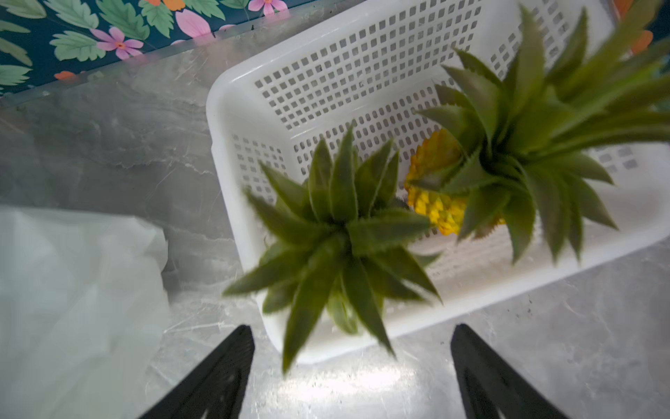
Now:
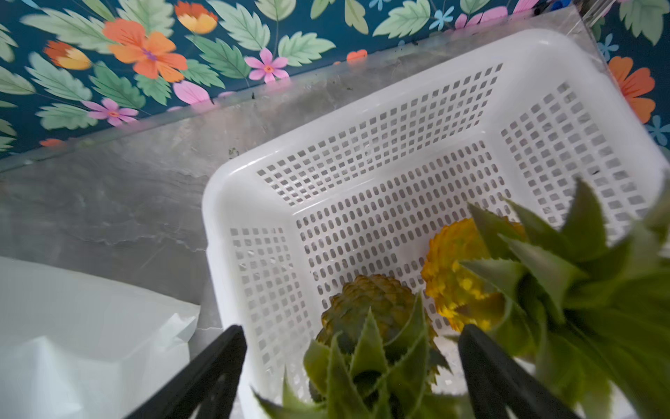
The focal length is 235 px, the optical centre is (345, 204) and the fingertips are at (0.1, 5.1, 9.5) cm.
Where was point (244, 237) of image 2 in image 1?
[245, 144]
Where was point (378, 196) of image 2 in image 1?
[370, 122]
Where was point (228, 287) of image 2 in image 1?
[230, 177]
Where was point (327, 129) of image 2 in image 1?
[319, 39]
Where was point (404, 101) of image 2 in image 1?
[393, 12]
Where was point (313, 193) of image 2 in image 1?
[308, 117]
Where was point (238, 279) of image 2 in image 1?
[240, 174]
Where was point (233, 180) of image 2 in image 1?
[233, 88]
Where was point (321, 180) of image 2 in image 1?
[316, 102]
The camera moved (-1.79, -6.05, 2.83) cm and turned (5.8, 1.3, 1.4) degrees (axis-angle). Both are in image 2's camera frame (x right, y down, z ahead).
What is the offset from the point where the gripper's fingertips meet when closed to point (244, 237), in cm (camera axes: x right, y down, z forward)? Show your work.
Match in image 1: (245, 144)
Lens distortion: small, but non-square pixels can throw off triangulation
Estimated depth: about 22.2 cm
Right of the camera: about -9.6 cm
Down from the camera: about 2.9 cm
Offset = (right, down, depth) - fingertips = (-9.6, 2.9, 22.2) - (0.1, 5.1, 9.5) = (-9.7, -2.2, 12.7) cm
Is that point where the fingertips would close? no
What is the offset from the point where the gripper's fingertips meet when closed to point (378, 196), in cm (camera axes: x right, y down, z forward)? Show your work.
Match in image 1: (370, 122)
Lens distortion: small, but non-square pixels can throw off triangulation
Estimated depth: about 29.3 cm
Right of the camera: about 4.1 cm
Down from the camera: about -0.8 cm
Offset = (right, down, depth) - fingertips = (4.1, -0.8, 29.3) - (0.1, 5.1, 9.5) = (4.0, -5.9, 19.8) cm
Is that point where the fingertips would close? no
